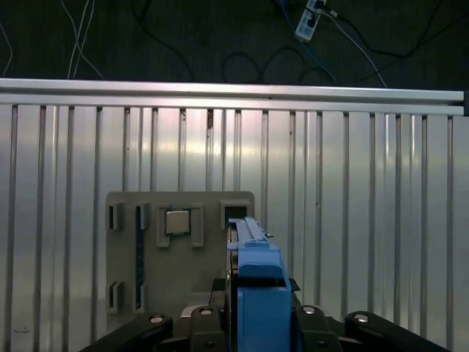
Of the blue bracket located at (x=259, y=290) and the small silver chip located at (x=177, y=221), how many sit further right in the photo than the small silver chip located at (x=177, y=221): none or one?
One.
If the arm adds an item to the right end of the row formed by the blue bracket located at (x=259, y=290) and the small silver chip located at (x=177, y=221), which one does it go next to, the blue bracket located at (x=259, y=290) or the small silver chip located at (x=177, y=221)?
The blue bracket.
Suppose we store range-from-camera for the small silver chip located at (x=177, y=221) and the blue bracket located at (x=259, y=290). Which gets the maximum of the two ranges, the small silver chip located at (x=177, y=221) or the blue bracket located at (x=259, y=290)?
The small silver chip.
